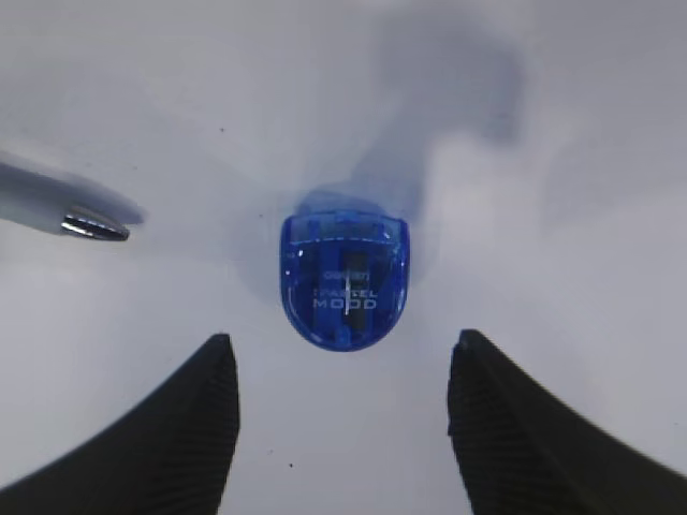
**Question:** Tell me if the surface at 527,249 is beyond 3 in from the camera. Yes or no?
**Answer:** yes

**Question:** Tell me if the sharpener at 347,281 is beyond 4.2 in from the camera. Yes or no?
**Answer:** yes

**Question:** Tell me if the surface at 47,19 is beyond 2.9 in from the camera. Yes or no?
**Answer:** yes

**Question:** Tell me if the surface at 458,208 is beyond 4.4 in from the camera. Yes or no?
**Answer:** yes

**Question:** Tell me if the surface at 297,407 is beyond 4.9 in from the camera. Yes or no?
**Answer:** yes

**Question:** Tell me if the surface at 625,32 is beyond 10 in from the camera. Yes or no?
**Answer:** no

